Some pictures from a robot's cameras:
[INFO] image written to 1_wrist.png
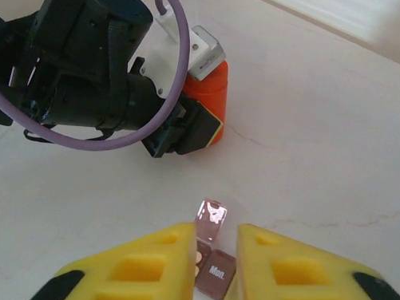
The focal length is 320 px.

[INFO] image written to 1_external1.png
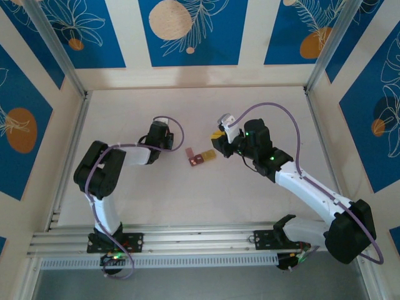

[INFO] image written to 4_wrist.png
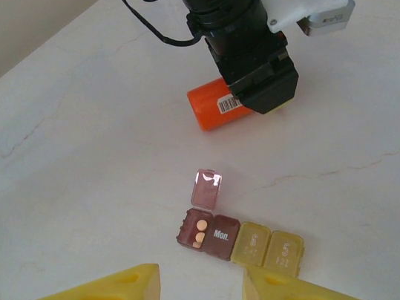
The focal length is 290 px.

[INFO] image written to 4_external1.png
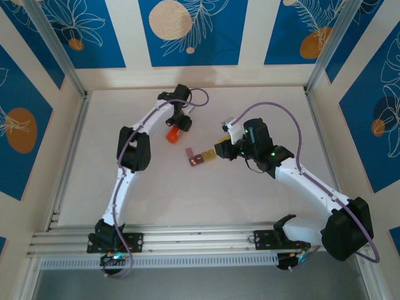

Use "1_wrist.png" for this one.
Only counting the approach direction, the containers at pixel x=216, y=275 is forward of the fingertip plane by 12.3 centimeters.
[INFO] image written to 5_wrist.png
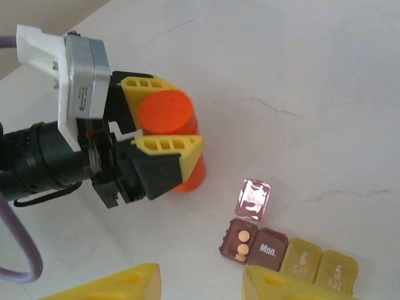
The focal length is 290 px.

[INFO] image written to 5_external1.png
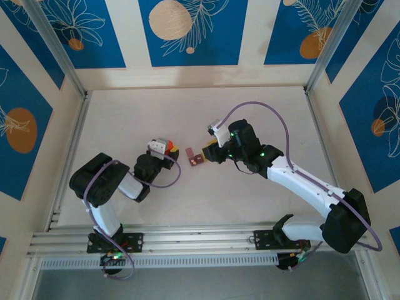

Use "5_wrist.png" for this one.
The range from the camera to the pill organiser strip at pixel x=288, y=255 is 25.5 centimeters.
